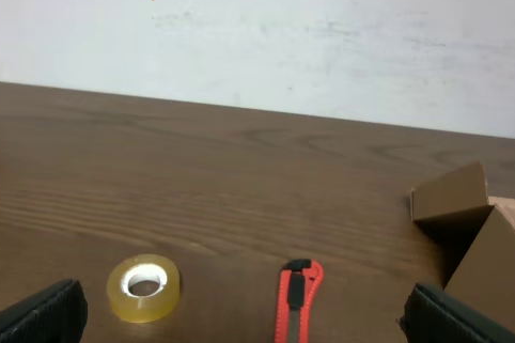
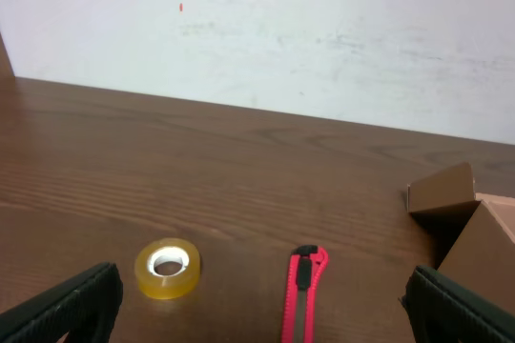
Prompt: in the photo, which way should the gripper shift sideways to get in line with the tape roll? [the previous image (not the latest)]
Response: left

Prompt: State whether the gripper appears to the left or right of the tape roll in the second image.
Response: right

